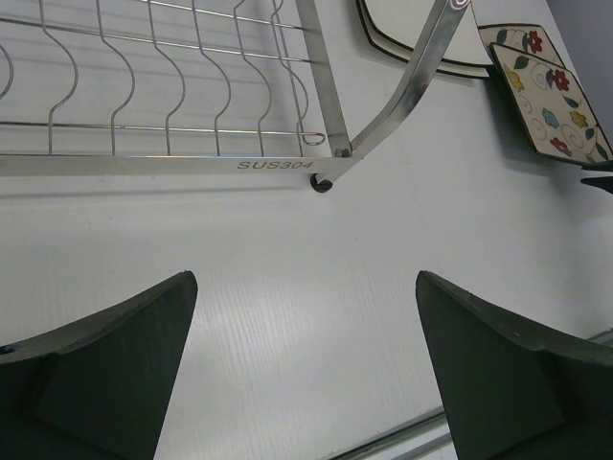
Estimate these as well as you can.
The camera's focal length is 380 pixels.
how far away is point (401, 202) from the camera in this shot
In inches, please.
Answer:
17.1
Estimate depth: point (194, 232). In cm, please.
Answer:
32.4
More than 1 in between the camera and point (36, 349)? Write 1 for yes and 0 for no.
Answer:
1
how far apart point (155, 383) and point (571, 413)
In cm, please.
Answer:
10.3
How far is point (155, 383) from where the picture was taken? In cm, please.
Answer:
11.1
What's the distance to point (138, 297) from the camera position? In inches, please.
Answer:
4.4
